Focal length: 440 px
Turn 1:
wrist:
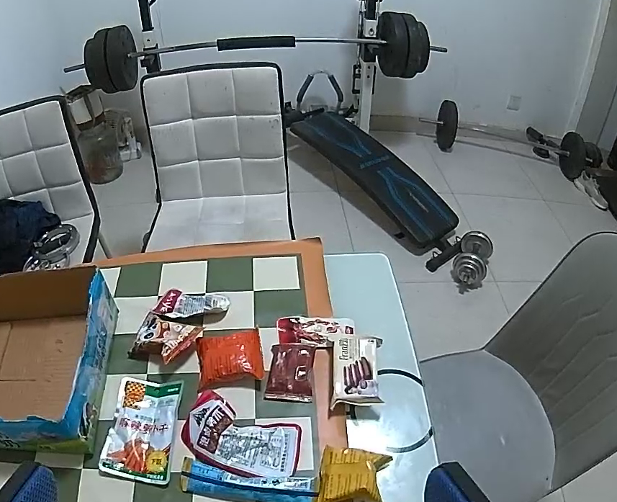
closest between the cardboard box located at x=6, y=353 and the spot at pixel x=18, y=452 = The spot at pixel x=18, y=452
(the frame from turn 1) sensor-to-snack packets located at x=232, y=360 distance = 60.5 cm
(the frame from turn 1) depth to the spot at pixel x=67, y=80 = 188.4 cm
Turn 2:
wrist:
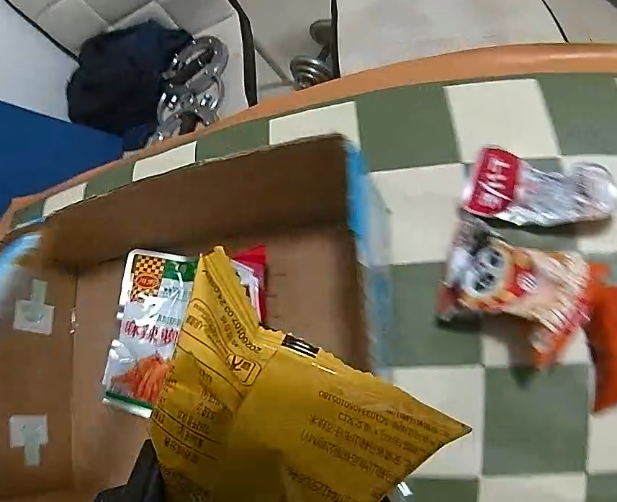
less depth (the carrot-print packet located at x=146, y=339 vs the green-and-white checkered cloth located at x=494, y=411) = The green-and-white checkered cloth
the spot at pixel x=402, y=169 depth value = 33.3 cm
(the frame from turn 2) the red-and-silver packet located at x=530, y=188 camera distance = 28.0 cm
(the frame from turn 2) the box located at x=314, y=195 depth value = 29.4 cm
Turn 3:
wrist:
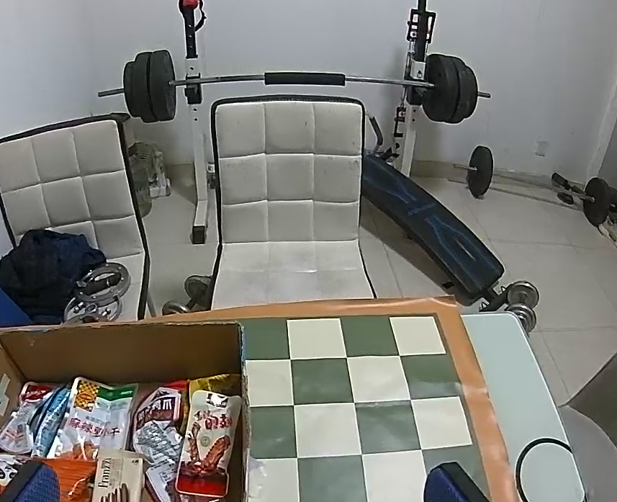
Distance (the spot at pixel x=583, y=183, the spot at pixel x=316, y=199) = 240.0 cm
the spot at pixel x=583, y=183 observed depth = 263.8 cm
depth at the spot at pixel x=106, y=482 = 39.3 cm
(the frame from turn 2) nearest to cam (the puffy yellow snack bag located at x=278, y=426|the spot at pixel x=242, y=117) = The puffy yellow snack bag located at x=278, y=426
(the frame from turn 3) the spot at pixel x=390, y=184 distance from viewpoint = 202.8 cm
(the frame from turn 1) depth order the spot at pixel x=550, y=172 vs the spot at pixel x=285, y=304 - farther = The spot at pixel x=550, y=172
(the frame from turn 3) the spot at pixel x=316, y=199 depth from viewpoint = 121.7 cm
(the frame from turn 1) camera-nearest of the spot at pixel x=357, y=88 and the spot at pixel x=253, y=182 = The spot at pixel x=253, y=182
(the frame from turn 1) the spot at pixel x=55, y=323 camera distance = 65.5 cm
